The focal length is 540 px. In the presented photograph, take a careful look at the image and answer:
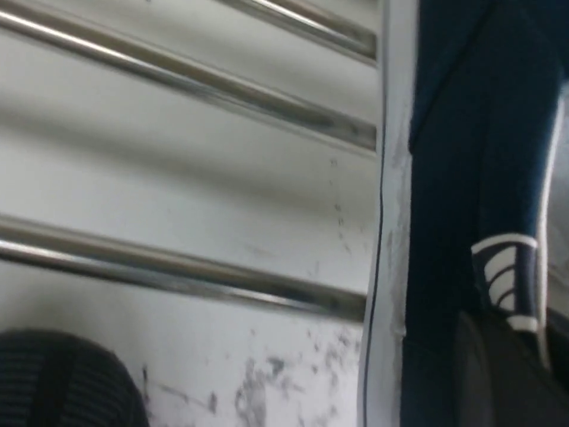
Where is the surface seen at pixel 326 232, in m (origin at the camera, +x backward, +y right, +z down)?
(-0.254, 0.020, 0.009)

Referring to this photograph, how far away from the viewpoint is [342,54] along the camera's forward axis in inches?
11.21

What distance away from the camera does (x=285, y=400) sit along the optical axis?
22.7cm

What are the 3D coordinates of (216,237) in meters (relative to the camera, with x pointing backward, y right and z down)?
(-0.232, -0.029, 0.010)

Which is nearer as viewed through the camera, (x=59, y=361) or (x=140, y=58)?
(x=59, y=361)

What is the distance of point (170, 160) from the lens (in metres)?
0.233

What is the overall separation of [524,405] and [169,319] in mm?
160

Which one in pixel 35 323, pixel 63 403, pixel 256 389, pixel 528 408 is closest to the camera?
pixel 528 408

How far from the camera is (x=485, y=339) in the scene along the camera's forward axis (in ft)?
0.309

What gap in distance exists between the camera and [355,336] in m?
0.247

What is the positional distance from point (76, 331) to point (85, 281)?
0.061ft

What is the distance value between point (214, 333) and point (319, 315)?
5.0 cm

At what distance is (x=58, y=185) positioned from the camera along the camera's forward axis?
212 mm

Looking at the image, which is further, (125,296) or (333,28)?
(333,28)

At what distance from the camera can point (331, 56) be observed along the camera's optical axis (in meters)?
0.282

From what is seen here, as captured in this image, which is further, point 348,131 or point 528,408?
point 348,131

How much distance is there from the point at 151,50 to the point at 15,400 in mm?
156

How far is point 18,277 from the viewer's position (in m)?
0.198

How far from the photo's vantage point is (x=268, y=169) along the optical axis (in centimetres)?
25.1

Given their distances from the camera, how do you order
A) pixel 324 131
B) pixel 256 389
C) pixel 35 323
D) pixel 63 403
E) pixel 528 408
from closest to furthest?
1. pixel 528 408
2. pixel 63 403
3. pixel 35 323
4. pixel 256 389
5. pixel 324 131

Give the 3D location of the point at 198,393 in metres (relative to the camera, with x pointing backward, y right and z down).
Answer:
(-0.213, -0.034, 0.071)

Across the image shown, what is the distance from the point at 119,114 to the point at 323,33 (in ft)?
0.385

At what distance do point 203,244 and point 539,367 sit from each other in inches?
6.44
